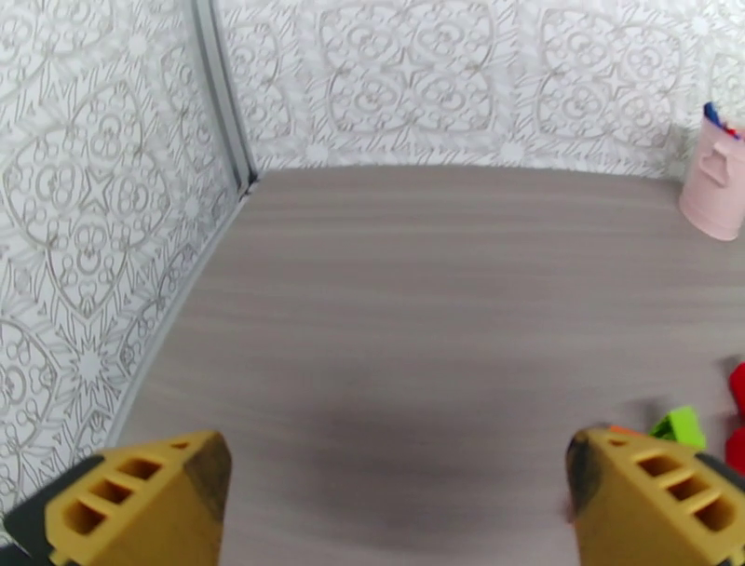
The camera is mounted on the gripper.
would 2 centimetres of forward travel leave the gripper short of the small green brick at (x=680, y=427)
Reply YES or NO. YES
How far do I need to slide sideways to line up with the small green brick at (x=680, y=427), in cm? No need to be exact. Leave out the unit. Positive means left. -16
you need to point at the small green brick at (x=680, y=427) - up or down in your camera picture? down
